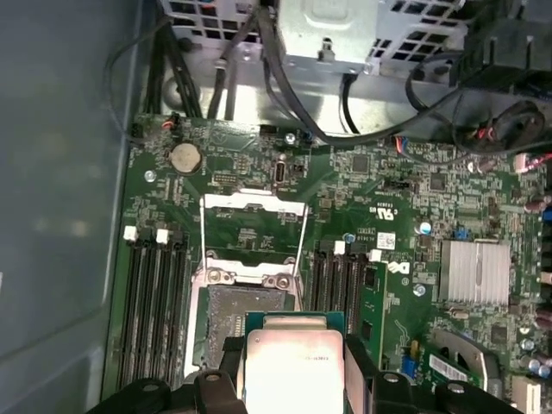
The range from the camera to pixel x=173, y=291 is 0.230 m.
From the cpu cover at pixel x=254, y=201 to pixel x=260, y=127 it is 0.053 m.
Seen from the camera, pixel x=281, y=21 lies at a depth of 0.164 m.
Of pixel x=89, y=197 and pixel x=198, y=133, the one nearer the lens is pixel x=89, y=197.
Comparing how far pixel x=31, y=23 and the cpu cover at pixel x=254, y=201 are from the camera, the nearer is pixel x=31, y=23.
